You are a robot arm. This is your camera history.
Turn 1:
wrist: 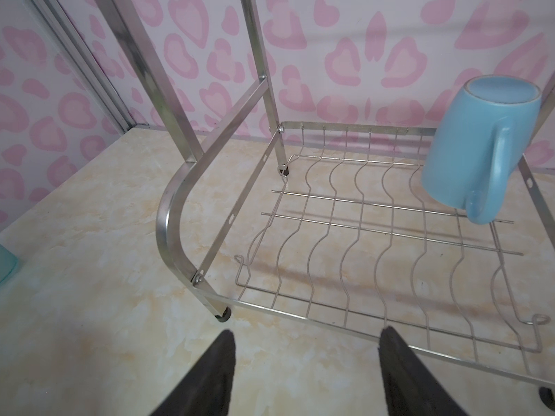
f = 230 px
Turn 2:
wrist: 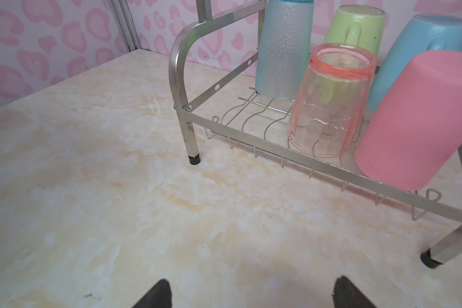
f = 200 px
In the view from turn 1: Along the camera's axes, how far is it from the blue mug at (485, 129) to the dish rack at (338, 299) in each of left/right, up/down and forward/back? left 120 mm, down 161 mm and forward 61 mm
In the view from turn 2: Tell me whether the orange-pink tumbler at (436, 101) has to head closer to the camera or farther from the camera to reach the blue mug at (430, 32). farther
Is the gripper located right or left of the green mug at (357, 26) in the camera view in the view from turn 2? left
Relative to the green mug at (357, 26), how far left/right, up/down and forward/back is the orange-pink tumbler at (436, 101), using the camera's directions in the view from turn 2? right 9 mm, down 119 mm and back 95 mm
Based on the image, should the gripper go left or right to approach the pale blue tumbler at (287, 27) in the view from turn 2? right
